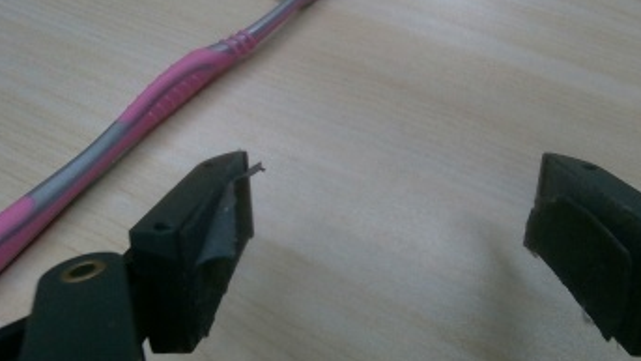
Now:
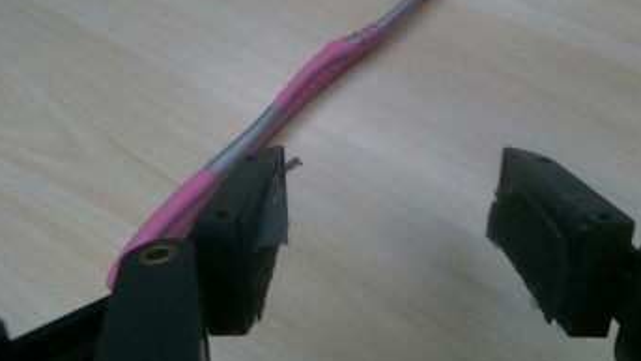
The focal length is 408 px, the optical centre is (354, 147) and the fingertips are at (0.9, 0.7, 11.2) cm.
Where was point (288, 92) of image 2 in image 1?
[138, 105]
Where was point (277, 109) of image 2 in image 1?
[124, 124]
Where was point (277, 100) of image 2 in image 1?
[124, 114]
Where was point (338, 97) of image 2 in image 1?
[202, 111]
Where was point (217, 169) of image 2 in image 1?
[43, 198]
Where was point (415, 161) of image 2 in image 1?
[286, 176]
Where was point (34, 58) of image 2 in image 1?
out of view
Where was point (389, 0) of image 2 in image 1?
[264, 10]
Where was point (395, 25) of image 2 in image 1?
[267, 32]
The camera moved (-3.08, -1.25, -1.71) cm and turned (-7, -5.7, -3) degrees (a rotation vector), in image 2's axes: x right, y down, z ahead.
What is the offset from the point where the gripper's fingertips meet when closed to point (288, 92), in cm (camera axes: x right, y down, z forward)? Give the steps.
Same point in image 1: (138, 105)
Lens distortion: small
Corrected for the turn = (138, 105) rotated by (7, 5.7, 3) degrees = (187, 47)
Shift in x = 187 - 288 = -101 px
Pixels from centre = 187 - 354 = -167 px
Depth = (focal length · move right - pixels from centre · move ahead) / shift = (408 · (-3.08) - (-167) · (-1.71)) / (-101) = (-1256.64 - 285.57) / (-101) = -1542.21 / (-101) = 15.3 cm
Right of the camera = (x - centre x) · depth / focal length = (288 - 354) · 15.3 / 408 = -2.5 cm
Down from the camera = (y - centre y) · depth / focal length = (92 - 147) · 15.3 / 408 = -2.1 cm
Offset = (right, down, depth) - fingertips = (-2.5, -2.1, 15.3) - (0.9, 0.7, 11.2) = (-3.4, -2.8, 4.1) cm
Would closing now pinch that exact spot? no
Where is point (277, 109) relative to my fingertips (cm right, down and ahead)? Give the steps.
Same point in image 1: (124, 124)
Lens distortion: small
Corrected for the turn = (124, 124) rotated by (7, 5.7, 3) degrees = (174, 65)
Shift in x = 174 - 277 = -103 px
Pixels from centre = 174 - 354 = -180 px
Depth = (focal length · move right - pixels from centre · move ahead) / shift = (408 · (-3.08) - (-180) · (-1.71)) / (-103) = (-1256.64 - 307.8) / (-103) = -1564.44 / (-103) = 15.2 cm
Right of the camera = (x - centre x) · depth / focal length = (277 - 354) · 15.2 / 408 = -2.9 cm
Down from the camera = (y - centre y) · depth / focal length = (109 - 147) · 15.2 / 408 = -1.4 cm
Offset = (right, down, depth) - fingertips = (-2.9, -1.4, 15.2) - (0.9, 0.7, 11.2) = (-3.8, -2.1, 4.0) cm
Would closing now pinch that exact spot? no
